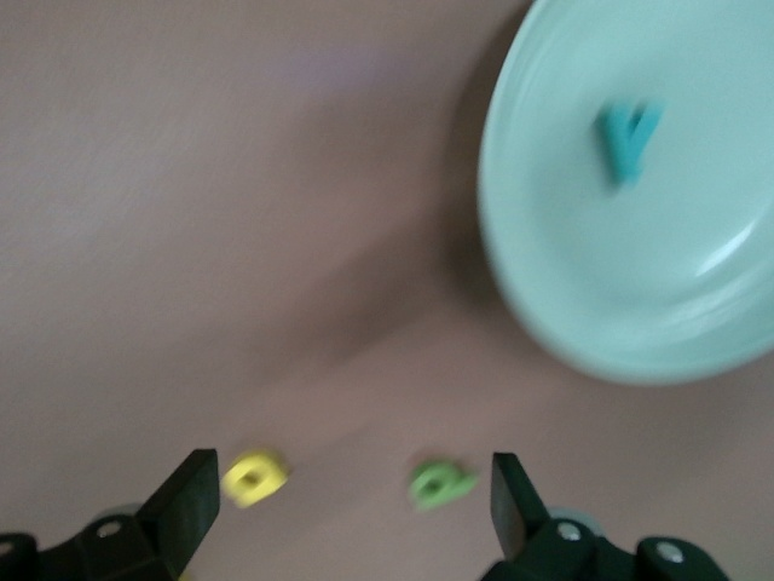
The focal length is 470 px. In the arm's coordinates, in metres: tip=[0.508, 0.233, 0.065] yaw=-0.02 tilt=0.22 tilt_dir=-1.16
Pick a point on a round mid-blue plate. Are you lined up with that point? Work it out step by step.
Round mid-blue plate: pixel (641, 279)
Where the gripper would land: (353, 368)
Offset right in the image ≈ 0.140 m
Offset up in the image ≈ 0.043 m
Image right, in the arm's axes = (cos(yaw), sin(yaw)) = (cos(-0.02), sin(-0.02)) = (1.000, -0.020)
Image up, in the arm's axes = (-sin(yaw), cos(yaw)) = (0.020, 1.000)
Move = offset right × image right + offset up × image up = 0.140 × (1.000, -0.020) + 0.043 × (0.020, 1.000) = (0.141, 0.040) m
Target = tip + move = (0.508, 0.233) + (0.141, 0.040) = (0.649, 0.273) m
Distance to move = √(0.141² + 0.040²) = 0.147 m
Lined up (within 0.02 m)? 0.147 ≥ 0.02, so no
